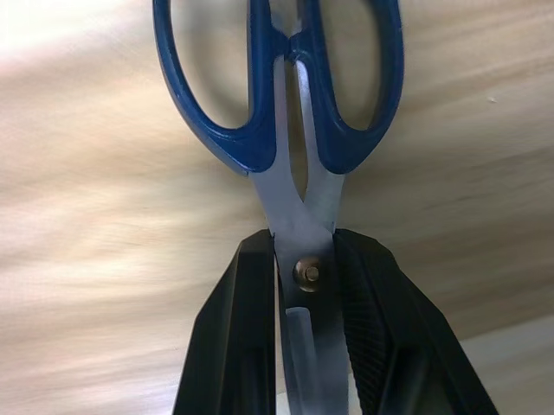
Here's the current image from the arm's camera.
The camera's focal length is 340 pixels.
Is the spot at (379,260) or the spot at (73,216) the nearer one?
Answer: The spot at (379,260)
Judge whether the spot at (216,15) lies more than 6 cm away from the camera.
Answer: Yes
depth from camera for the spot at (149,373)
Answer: 12.0 cm
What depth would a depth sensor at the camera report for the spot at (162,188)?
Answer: 11.5 cm
